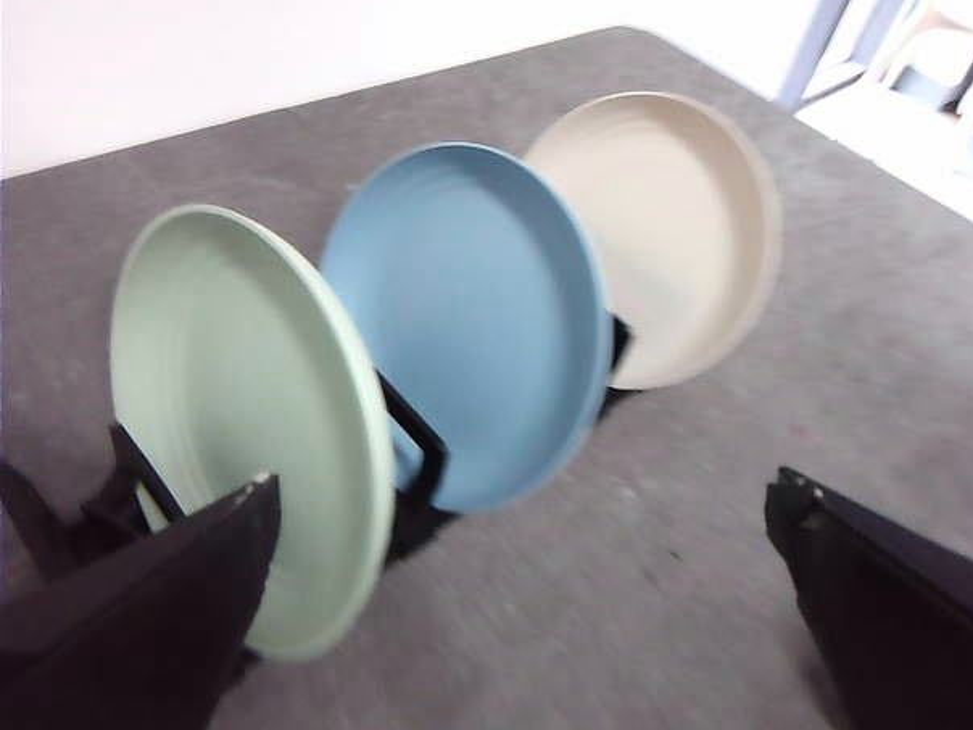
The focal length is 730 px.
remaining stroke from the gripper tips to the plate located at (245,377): 8.6 in
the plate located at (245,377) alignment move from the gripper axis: 5.4 in to the left, then 2.7 in down
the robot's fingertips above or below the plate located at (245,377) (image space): below
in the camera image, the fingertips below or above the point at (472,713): above
